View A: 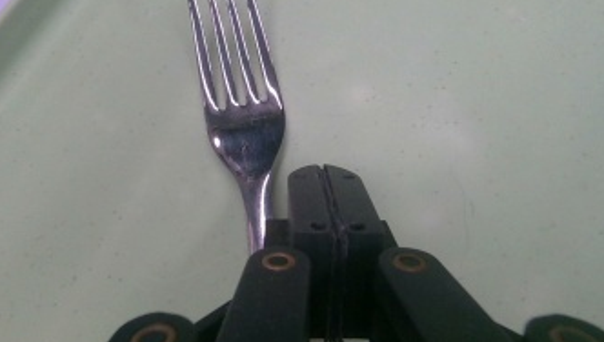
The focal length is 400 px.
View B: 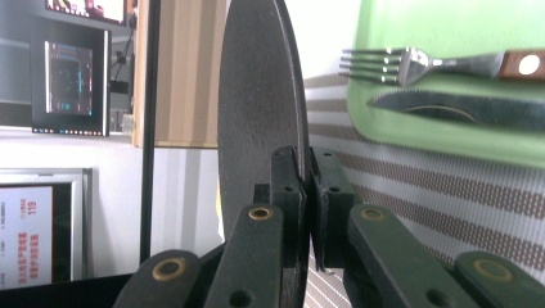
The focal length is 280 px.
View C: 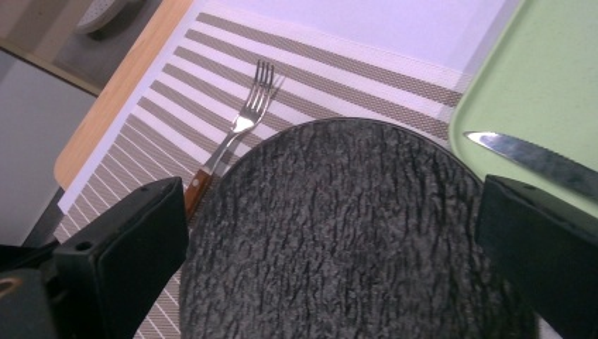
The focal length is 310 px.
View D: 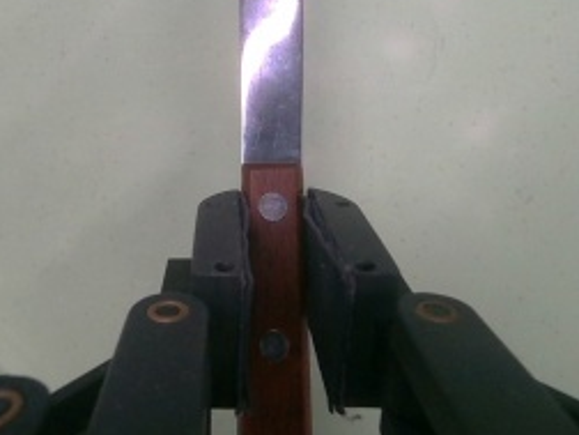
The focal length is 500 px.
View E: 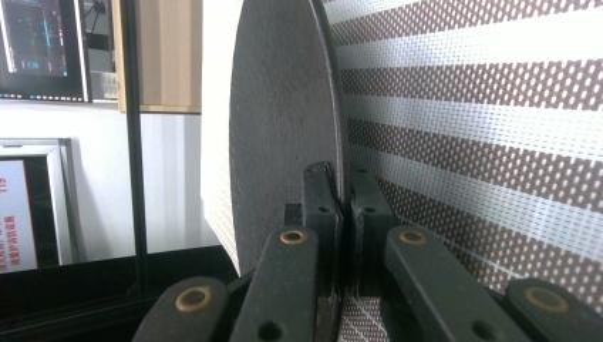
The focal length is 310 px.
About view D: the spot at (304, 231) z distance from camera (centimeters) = 10
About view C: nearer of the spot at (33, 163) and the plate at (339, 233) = plate at (339, 233)
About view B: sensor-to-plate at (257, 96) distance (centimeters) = 17
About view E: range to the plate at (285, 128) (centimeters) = 18
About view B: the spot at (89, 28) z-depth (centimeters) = 155
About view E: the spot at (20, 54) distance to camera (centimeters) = 137
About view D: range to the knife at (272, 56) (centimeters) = 10
